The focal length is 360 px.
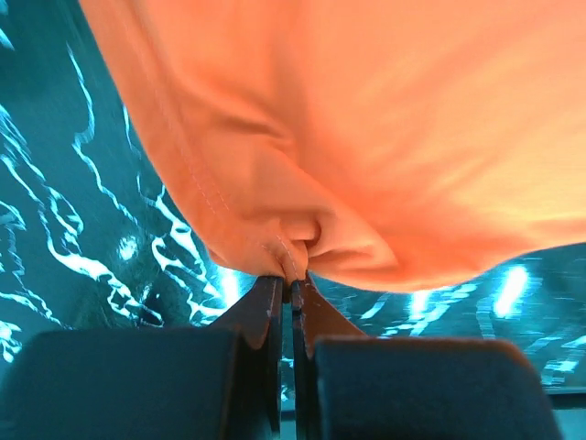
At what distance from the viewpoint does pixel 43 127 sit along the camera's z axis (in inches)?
5.85

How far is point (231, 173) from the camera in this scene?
0.154m

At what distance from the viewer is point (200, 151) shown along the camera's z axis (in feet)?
0.495

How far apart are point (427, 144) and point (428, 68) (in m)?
0.032

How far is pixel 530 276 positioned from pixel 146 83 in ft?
0.781

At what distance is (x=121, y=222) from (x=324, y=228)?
10.4 cm

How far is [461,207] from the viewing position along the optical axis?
17.9cm

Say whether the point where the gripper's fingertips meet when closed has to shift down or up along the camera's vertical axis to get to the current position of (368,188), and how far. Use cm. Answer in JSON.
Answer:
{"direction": "up", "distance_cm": 3.6}

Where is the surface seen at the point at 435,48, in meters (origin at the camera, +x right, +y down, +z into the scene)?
(0.054, -0.067, 0.135)

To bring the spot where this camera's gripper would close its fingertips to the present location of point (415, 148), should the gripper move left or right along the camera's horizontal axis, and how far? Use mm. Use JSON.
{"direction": "right", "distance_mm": 56}

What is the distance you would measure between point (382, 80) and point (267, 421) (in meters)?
0.125

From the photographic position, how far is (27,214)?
0.177 metres

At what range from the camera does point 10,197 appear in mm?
170

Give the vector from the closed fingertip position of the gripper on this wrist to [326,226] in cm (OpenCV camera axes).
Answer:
(1.6, -1.8, 0.9)

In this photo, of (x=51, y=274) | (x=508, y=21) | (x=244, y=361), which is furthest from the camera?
(x=51, y=274)

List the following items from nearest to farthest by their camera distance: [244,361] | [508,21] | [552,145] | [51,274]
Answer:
[244,361], [508,21], [552,145], [51,274]

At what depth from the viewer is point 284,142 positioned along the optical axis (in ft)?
0.497

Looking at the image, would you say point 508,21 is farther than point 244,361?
Yes

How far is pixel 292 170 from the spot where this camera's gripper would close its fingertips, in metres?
0.042

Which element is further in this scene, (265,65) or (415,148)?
(415,148)

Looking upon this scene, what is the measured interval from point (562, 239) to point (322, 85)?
0.159 m

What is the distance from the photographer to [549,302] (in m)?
0.239

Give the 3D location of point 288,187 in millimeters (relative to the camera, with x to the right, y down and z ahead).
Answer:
(-2, -15, 153)

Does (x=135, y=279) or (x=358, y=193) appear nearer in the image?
(x=358, y=193)

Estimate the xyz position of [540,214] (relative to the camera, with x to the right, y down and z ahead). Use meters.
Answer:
(0.129, -0.004, 0.185)

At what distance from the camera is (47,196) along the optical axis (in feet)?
0.558
